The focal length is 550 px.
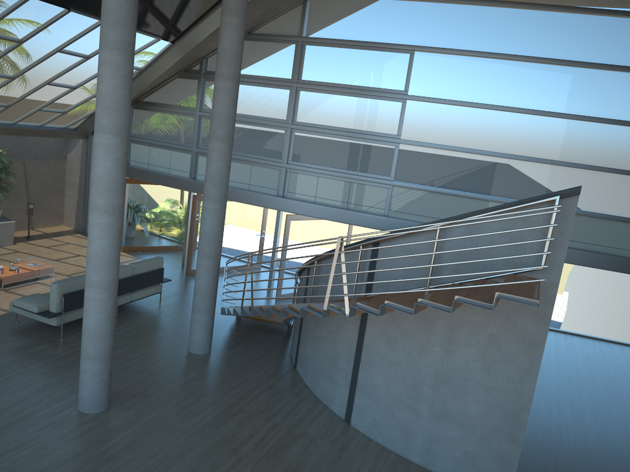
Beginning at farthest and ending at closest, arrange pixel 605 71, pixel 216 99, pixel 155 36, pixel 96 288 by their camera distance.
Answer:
1. pixel 155 36
2. pixel 605 71
3. pixel 216 99
4. pixel 96 288

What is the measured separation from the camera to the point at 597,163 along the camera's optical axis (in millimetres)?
10456

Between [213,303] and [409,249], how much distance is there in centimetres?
373

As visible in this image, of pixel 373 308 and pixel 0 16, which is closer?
pixel 373 308

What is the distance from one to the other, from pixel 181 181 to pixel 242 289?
120 inches

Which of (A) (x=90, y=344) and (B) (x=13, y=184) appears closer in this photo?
(A) (x=90, y=344)

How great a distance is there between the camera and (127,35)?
238 inches

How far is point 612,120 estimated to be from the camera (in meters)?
10.2

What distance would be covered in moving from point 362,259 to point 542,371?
5.28 meters

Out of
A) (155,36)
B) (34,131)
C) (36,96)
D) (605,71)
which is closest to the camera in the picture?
(605,71)

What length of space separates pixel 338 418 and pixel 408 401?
125cm

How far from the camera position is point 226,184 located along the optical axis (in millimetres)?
8506

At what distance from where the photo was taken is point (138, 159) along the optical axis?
47.2 ft

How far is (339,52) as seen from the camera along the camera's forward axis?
37.8 feet

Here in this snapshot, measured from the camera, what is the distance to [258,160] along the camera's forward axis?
12.5 meters

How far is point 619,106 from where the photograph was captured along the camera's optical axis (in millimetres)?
10238

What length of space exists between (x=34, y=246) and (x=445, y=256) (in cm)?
1153

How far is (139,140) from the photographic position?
14216mm

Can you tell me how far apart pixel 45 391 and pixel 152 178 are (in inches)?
293

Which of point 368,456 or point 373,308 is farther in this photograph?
point 368,456

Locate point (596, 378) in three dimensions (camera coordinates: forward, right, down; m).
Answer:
(10.26, 5.29, 2.69)

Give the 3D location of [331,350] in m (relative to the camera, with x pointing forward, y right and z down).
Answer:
(7.73, 0.24, 1.62)

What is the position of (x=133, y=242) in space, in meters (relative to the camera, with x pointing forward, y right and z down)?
(14.63, -4.88, 0.17)
